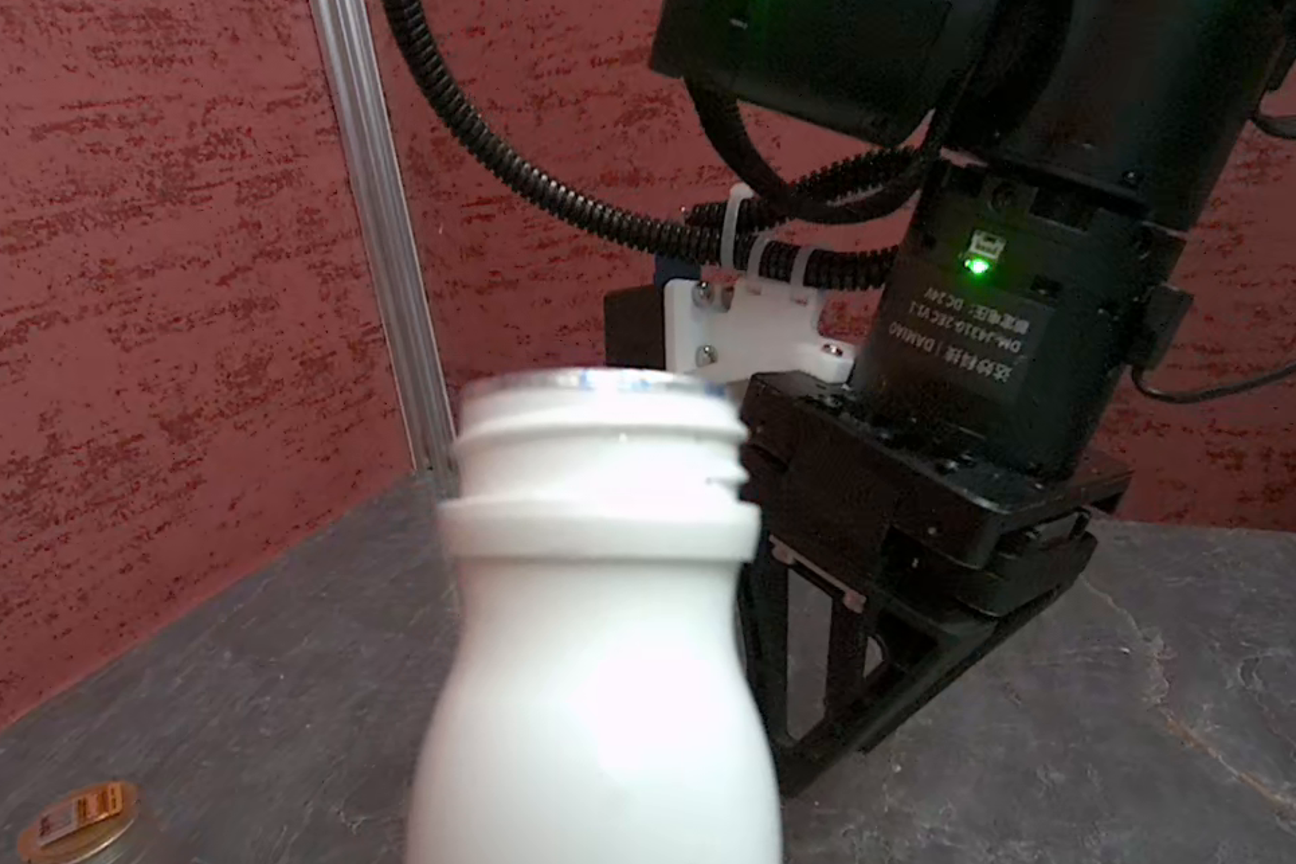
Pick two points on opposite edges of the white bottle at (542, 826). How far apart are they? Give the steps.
Real size ≈ 3.1 cm
Edge pixels: (408, 824), (779, 830)
Size in pixels = √((779 - 408)² + (830 - 824)²) = 371 px
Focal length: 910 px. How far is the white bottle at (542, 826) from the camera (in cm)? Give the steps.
Distance = focal length · real size / size in pixels = 910 · 3.1 / 371 = 7.6 cm
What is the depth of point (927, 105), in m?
0.19
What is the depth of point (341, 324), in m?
0.81
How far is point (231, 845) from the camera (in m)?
0.42
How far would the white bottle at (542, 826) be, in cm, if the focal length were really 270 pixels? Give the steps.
Distance = focal length · real size / size in pixels = 270 · 3.1 / 371 = 2.3 cm
